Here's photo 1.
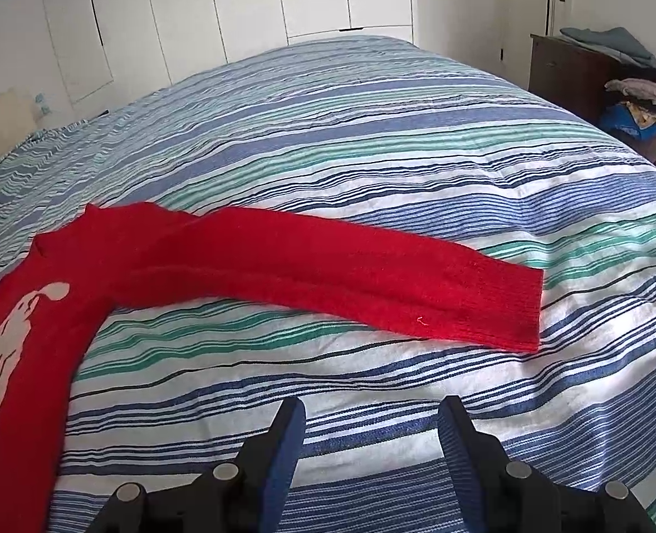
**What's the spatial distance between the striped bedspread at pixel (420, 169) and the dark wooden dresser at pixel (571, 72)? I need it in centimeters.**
137.0 centimetres

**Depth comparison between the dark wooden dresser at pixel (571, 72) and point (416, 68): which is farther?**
the dark wooden dresser at pixel (571, 72)

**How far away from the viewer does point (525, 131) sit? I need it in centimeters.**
36.2 centimetres

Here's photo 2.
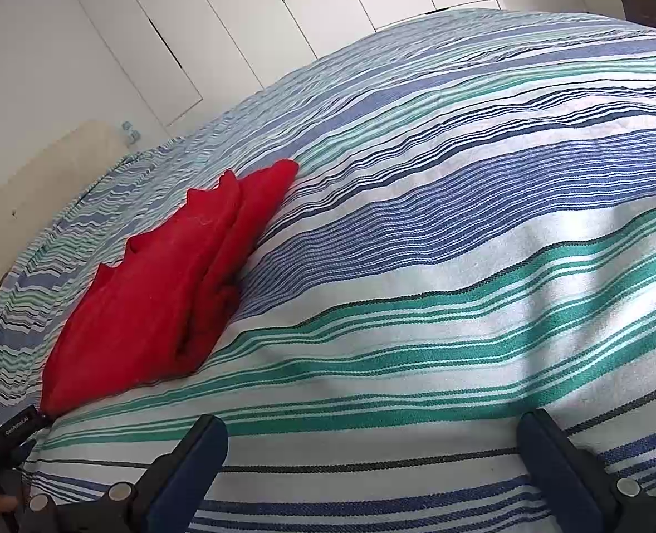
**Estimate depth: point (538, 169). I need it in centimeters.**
13.0 centimetres

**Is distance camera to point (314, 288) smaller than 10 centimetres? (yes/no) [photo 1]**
no

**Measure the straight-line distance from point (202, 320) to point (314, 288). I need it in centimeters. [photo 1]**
8.1 centimetres

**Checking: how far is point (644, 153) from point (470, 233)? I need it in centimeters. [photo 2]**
10.6 centimetres

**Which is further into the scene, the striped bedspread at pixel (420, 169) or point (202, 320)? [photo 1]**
the striped bedspread at pixel (420, 169)

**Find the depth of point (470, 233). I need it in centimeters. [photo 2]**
12.5 centimetres

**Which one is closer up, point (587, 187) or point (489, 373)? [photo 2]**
point (489, 373)

